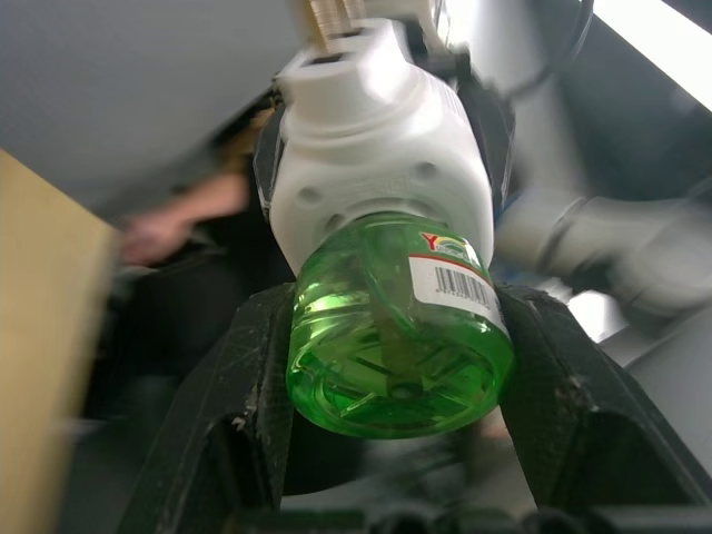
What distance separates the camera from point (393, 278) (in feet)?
0.25

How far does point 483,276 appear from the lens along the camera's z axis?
0.267 feet

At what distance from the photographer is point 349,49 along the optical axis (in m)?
0.09

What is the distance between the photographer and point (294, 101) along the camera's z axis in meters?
0.09

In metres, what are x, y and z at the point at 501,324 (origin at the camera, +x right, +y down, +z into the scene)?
(0.024, 0.010, 0.074)

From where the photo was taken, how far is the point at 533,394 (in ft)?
0.23

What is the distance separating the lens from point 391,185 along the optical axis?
9.1cm

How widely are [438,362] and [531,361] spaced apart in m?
0.01

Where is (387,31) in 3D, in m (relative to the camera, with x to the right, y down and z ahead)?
(0.007, -0.048, 0.091)

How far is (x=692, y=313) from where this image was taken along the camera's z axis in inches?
8.87

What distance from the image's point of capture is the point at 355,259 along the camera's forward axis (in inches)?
3.14

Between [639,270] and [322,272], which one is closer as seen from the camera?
[322,272]

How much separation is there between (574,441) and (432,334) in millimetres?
25

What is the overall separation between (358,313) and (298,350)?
0.01 m

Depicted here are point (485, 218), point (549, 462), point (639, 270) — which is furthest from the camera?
point (639, 270)

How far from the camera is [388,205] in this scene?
94 millimetres

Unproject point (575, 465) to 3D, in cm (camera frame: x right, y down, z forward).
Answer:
(3.2, 3.0, 6.3)

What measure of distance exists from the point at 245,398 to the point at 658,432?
0.06 meters

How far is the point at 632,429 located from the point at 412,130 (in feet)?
0.20

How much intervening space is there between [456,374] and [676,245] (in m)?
0.23

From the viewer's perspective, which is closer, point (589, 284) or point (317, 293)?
point (317, 293)

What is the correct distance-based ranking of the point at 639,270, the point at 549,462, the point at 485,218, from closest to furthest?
the point at 549,462 < the point at 485,218 < the point at 639,270
